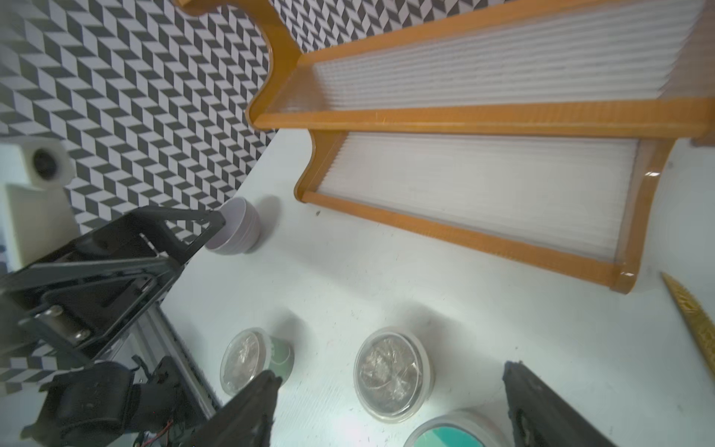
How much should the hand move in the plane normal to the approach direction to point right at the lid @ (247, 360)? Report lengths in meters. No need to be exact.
In gripper coordinates, pointing the fingers straight at the lid @ (247, 360) calls for a shift of 0.17 meters left and 0.20 meters down.
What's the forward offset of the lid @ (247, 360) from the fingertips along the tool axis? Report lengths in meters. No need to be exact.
The along-axis distance from the fingertips to the lid @ (247, 360) works out to 0.16 meters.
